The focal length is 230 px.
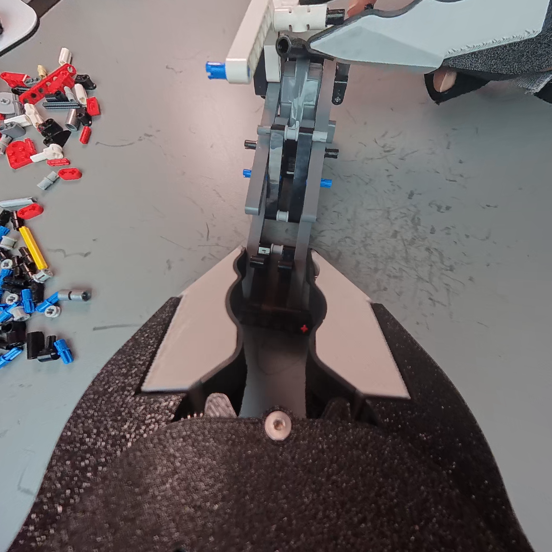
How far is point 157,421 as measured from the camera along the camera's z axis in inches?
2.19

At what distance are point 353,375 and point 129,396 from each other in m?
0.061

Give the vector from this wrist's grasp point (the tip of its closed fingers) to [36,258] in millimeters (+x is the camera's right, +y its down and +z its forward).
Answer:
(-166, 2, 8)

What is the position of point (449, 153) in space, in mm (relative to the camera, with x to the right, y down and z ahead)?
(138, -97, 184)

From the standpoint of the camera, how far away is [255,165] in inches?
5.33

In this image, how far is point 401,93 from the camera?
0.202 m

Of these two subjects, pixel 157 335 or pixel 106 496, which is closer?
pixel 106 496

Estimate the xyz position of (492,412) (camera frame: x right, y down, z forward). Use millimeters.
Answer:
(125, 79, 134)

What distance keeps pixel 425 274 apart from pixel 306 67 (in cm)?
14.6

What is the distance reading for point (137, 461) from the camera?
46 millimetres

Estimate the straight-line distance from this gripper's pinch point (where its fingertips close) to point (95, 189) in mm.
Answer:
153

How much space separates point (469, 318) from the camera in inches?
5.88

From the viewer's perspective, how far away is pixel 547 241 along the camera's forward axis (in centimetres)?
16.2

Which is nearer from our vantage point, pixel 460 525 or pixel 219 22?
pixel 460 525

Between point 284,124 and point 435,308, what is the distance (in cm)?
14.9

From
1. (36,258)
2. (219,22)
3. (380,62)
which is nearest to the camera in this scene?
(380,62)

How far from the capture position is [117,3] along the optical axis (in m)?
0.242

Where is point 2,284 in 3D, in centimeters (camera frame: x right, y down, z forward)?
(-18.5, 0.6, 15.6)

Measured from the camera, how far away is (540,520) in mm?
120

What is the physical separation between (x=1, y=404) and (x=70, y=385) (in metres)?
0.041

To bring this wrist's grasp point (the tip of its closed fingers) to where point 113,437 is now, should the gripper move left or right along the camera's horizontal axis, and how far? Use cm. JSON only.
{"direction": "left", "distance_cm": 3.7}

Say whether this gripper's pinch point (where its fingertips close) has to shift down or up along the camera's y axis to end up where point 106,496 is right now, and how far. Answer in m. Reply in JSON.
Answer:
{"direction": "down", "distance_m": 0.054}

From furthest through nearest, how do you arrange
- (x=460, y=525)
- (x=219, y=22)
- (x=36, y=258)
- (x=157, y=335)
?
1. (x=219, y=22)
2. (x=36, y=258)
3. (x=157, y=335)
4. (x=460, y=525)

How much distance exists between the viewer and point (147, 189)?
18.1 centimetres

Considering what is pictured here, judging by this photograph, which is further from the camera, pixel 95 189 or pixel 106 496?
pixel 95 189

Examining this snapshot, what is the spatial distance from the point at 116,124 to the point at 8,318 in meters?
0.170

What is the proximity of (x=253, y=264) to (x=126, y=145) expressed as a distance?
0.528 feet
